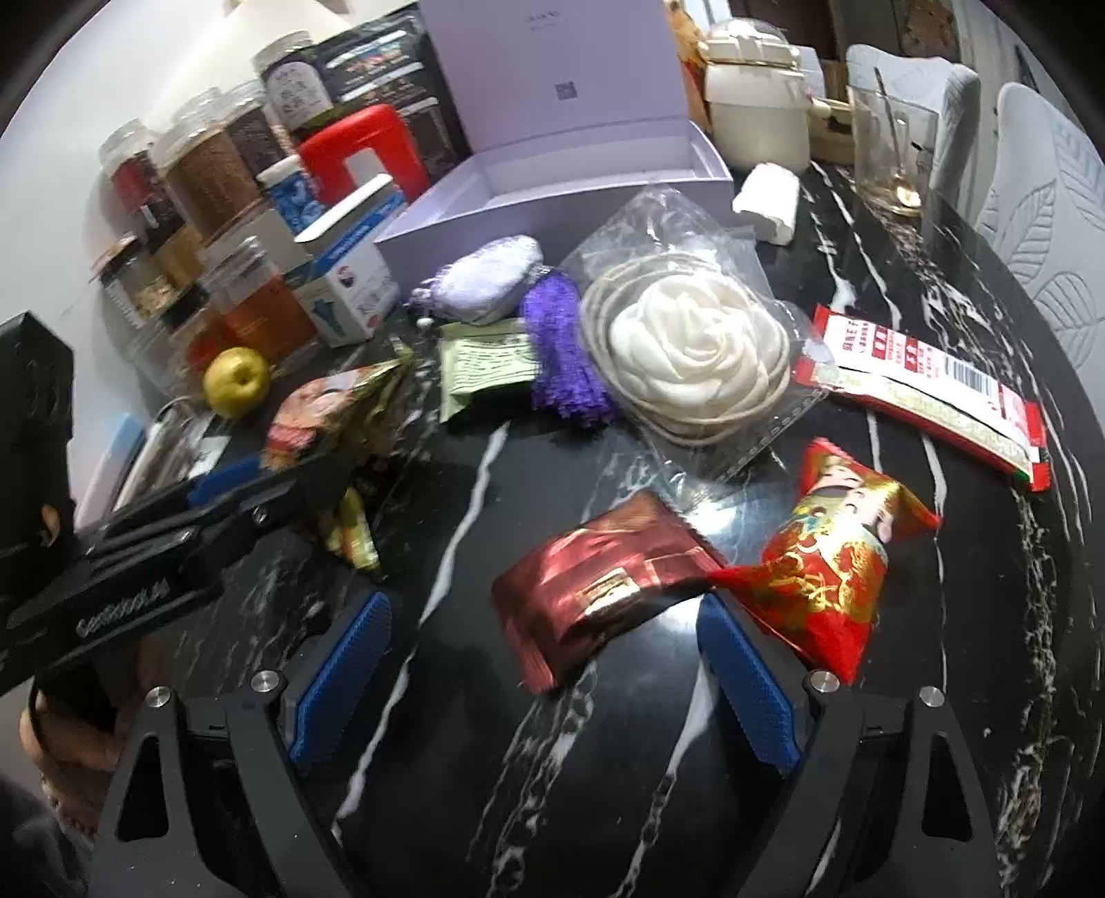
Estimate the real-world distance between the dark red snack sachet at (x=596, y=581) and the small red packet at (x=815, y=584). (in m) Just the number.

0.061

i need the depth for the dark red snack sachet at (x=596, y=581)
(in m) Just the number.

0.119

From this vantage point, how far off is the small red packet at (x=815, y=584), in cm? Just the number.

8.4

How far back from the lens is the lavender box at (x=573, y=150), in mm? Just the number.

330

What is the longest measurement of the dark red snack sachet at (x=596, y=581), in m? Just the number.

0.066

